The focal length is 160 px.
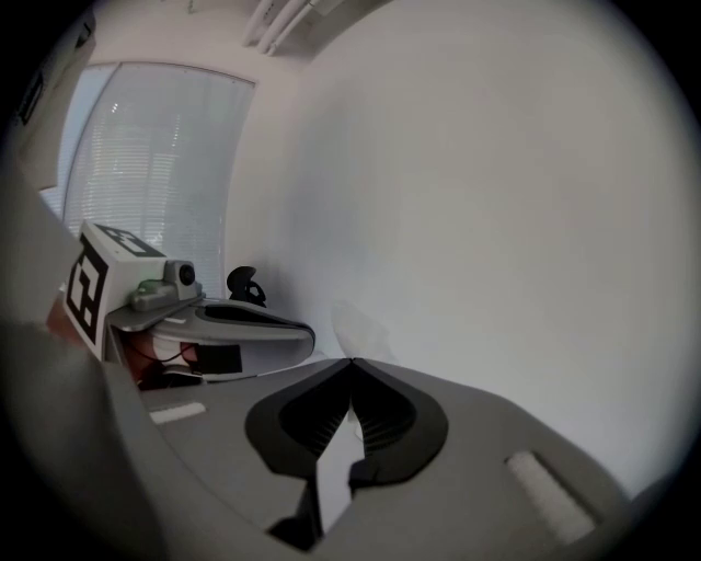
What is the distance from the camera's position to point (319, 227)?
707mm

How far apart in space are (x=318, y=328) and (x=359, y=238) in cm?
47.9

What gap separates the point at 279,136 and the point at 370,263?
140.2 centimetres

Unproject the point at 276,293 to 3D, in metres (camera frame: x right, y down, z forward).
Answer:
(-0.550, 0.111, 1.143)

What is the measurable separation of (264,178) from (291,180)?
41.1 cm

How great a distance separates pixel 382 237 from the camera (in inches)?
18.93

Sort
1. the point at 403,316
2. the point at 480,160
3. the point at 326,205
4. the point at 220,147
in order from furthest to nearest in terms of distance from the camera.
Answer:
the point at 220,147
the point at 326,205
the point at 403,316
the point at 480,160

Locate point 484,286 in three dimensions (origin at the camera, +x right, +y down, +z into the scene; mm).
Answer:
(285, 18, 300)

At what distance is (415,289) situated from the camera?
1.373ft

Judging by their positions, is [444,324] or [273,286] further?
[273,286]

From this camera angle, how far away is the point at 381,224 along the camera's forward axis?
481 mm

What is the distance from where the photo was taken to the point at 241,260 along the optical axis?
1.103 metres

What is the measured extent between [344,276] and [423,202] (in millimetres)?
365

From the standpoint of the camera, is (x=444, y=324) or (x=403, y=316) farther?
(x=403, y=316)

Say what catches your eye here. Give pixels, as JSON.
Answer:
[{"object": "box", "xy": [92, 287]}]

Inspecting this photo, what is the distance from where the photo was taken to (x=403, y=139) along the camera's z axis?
39.4 centimetres

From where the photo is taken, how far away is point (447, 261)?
0.357 m

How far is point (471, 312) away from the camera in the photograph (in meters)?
0.322
